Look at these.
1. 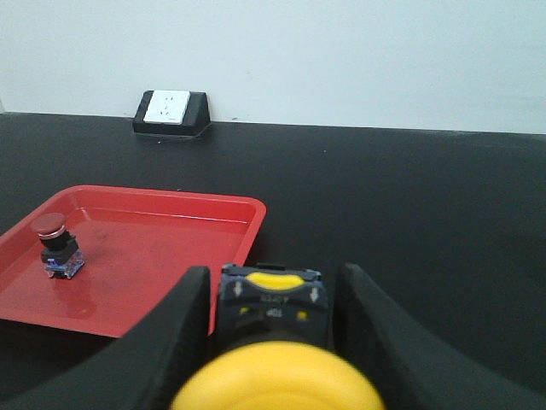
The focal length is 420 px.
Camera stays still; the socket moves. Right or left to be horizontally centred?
right
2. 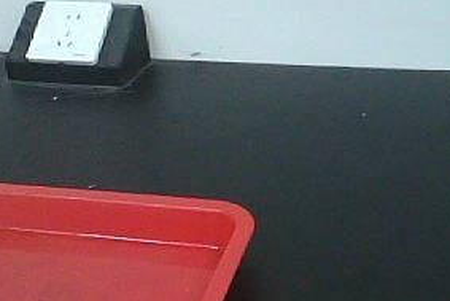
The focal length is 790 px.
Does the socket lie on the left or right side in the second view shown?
left
